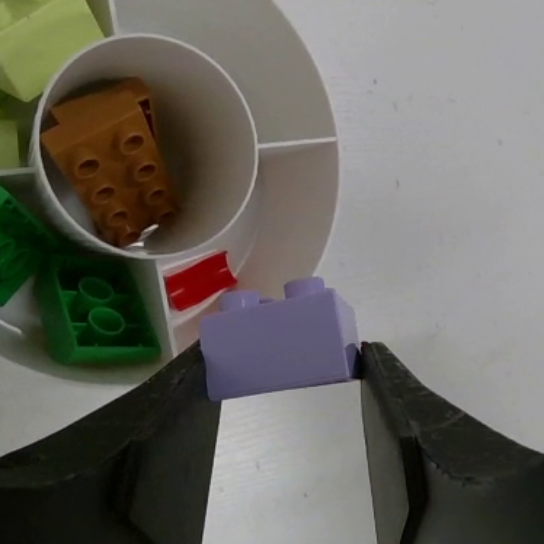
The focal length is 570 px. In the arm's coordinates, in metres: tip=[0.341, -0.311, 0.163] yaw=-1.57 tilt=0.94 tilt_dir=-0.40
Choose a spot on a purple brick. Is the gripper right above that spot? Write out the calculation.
Purple brick: at (264, 346)
Where the gripper would land: (288, 352)
Error right in the image ≈ -0.014 m
Error up in the image ≈ 0.005 m
Image right, in the arm's axes = (cos(yaw), sin(yaw)) = (cos(-1.57), sin(-1.57)) = (0.001, -1.000)
Image up, in the arm's axes = (-sin(yaw), cos(yaw)) = (1.000, 0.001)
Move = error right * image right + error up * image up = -0.014 * (0.001, -1.000) + 0.005 * (1.000, 0.001) = (0.005, 0.014) m
Target = tip + move = (0.341, -0.311) + (0.005, 0.014) = (0.346, -0.297) m
Distance to move = sqrt(0.005^2 + 0.014^2) = 0.015 m
Lined up (within 0.02 m)? 0.015 < 0.02, so yes
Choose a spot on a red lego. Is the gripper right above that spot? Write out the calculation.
Red lego: at (192, 285)
Where the gripper would land: (288, 352)
Error right in the image ≈ 0.005 m (measured in the arm's xy plane; from this camera angle, the point appears left of the landing spot)
Error up in the image ≈ 0.014 m
Image right, in the arm's axes = (cos(yaw), sin(yaw)) = (cos(-1.57), sin(-1.57)) = (0.001, -1.000)
Image up, in the arm's axes = (-sin(yaw), cos(yaw)) = (1.000, 0.001)
Move = error right * image right + error up * image up = 0.005 * (0.001, -1.000) + 0.014 * (1.000, 0.001) = (0.014, -0.005) m
Target = tip + move = (0.341, -0.311) + (0.014, -0.005) = (0.355, -0.316) m
Distance to move = sqrt(0.014^2 + (-0.005)^2) = 0.015 m
Lined up (within 0.02 m)? 0.015 < 0.02, so yes
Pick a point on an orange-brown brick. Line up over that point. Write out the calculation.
Orange-brown brick: at (105, 150)
Where the gripper would land: (288, 352)
Error right in the image ≈ -0.036 m
Error up in the image ≈ 0.061 m
Image right, in the arm's axes = (cos(yaw), sin(yaw)) = (cos(-1.57), sin(-1.57)) = (0.001, -1.000)
Image up, in the arm's axes = (-sin(yaw), cos(yaw)) = (1.000, 0.001)
Move = error right * image right + error up * image up = -0.036 * (0.001, -1.000) + 0.061 * (1.000, 0.001) = (0.061, 0.036) m
Target = tip + move = (0.341, -0.311) + (0.061, 0.036) = (0.402, -0.275) m
Distance to move = sqrt(0.061^2 + 0.036^2) = 0.071 m
Lined up already (within 0.02 m)? 0.071 >= 0.02, so no
